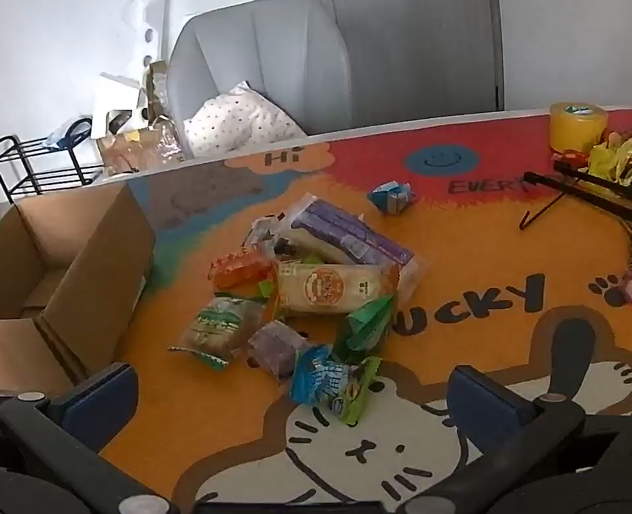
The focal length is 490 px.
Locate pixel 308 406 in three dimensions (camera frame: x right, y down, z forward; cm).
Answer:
(-0.5, 10.7, 33.9)

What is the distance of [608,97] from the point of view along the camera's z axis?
3.639ft

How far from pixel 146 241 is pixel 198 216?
4.94 inches

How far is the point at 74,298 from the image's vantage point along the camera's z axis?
34.5cm

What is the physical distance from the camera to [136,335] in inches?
16.95

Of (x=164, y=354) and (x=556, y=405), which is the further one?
(x=164, y=354)

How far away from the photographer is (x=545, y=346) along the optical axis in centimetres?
34.0

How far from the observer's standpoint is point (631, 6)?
85.6cm

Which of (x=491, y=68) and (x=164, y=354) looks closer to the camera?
(x=164, y=354)

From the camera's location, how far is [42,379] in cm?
34.0

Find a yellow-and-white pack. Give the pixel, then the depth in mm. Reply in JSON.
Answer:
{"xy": [327, 287], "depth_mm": 383}

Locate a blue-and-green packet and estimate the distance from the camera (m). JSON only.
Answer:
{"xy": [337, 382], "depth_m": 0.321}

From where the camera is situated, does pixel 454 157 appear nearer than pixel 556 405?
No

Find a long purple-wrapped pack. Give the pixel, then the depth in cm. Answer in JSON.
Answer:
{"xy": [350, 235], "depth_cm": 42.1}

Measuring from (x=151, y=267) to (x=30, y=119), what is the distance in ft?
7.482

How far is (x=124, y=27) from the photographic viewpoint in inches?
76.40

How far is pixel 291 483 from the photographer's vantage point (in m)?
0.291

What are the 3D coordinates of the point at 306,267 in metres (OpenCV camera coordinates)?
(-0.008, 0.009, 0.391)

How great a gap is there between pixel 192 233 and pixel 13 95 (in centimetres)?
227.9

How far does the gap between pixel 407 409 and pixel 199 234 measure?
33.6 cm
